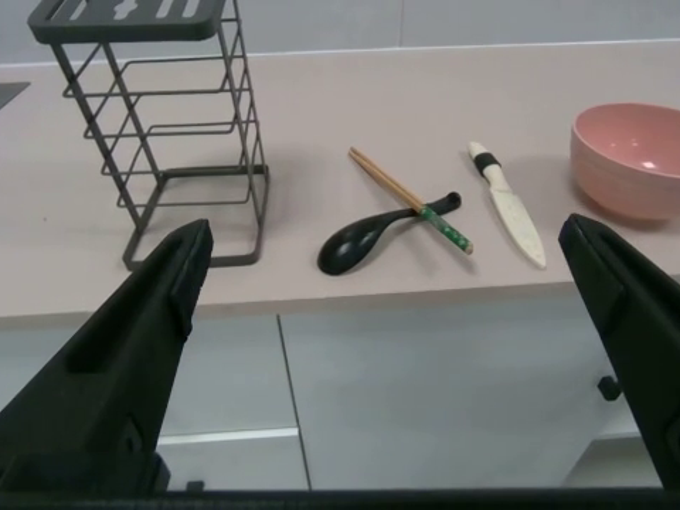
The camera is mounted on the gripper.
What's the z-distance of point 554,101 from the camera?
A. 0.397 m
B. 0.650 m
B

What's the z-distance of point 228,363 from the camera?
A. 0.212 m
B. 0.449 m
B

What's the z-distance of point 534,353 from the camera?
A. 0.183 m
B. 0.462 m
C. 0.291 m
B

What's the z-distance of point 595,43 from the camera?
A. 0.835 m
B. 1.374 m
A

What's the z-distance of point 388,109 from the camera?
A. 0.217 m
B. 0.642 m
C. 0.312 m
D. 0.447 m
B

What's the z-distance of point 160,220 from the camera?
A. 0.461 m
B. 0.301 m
A

